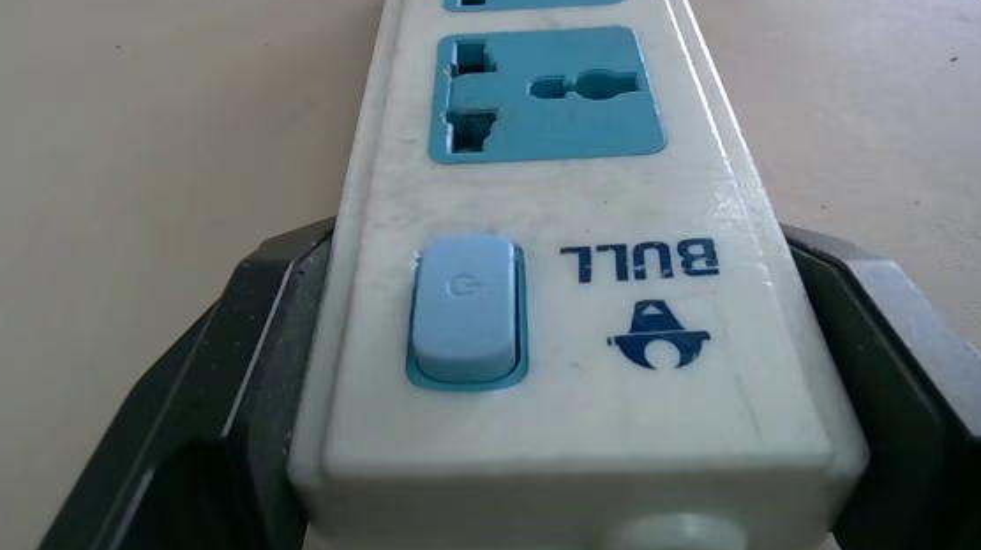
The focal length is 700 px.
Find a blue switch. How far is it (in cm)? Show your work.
Location: (468, 309)
Edge pixels: (410, 312), (526, 312)
Apparent size = 526 − 410 = 116 px
Real size ≈ 1.3 cm
Distance from the camera = focal length × real size / apparent size = 700 × 1.3 / 116 = 7.8 cm
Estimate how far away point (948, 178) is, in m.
0.138
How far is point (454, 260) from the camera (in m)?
0.079
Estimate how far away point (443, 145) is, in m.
0.099
